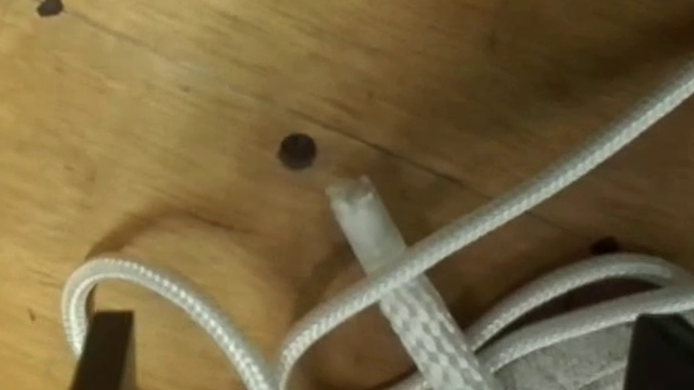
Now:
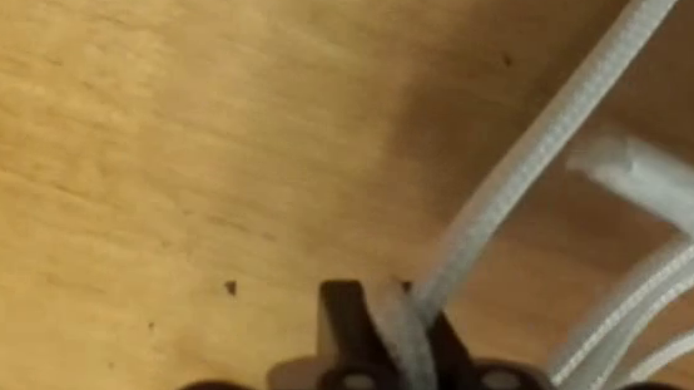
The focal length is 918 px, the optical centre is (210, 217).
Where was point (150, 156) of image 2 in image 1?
out of view
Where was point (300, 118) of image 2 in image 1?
out of view
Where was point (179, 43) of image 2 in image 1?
out of view
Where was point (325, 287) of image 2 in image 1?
moved
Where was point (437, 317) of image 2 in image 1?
on the gripper
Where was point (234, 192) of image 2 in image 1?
out of view
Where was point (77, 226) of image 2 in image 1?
out of view
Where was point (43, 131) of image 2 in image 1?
out of view
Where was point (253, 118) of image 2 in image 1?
out of view
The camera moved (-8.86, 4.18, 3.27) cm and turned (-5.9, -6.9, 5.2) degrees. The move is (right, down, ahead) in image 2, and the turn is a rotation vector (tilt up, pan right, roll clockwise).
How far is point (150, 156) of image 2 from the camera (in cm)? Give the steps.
Same point in image 1: out of view, so can't triangulate
Depth by eye ≈ 25.2 cm
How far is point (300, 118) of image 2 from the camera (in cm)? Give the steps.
Same point in image 1: out of view, so can't triangulate
Depth by eye ≈ 23.9 cm
